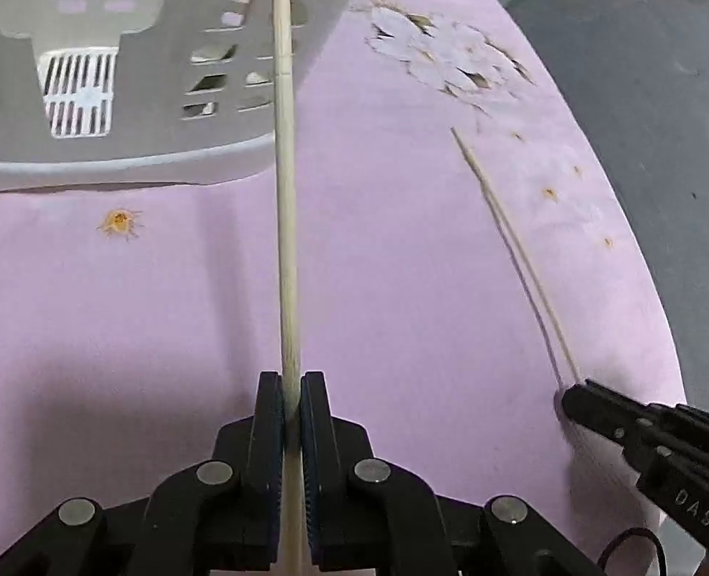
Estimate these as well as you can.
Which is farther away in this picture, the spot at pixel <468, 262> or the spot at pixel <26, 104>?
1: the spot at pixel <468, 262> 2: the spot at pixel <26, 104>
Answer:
1
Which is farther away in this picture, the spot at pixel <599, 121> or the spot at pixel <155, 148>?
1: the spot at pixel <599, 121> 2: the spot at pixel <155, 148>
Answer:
1
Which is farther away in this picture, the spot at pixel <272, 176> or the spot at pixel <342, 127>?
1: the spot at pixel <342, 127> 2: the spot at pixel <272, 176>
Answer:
1
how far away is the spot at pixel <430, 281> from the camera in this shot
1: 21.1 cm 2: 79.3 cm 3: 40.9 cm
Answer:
1
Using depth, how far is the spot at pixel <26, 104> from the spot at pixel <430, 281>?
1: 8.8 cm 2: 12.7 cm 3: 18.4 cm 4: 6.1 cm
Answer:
3
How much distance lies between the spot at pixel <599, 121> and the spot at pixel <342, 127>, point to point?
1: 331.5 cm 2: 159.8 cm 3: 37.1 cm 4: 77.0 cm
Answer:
4
